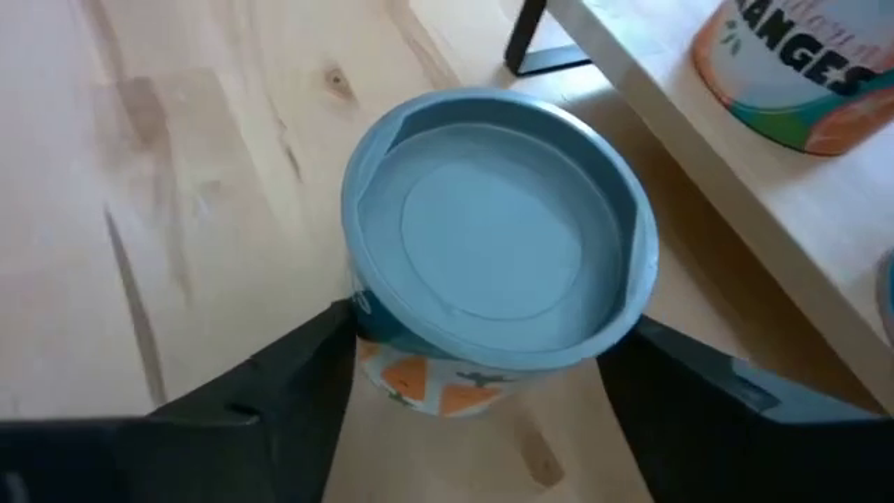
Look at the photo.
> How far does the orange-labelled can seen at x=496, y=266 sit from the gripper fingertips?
The gap is 26 mm.
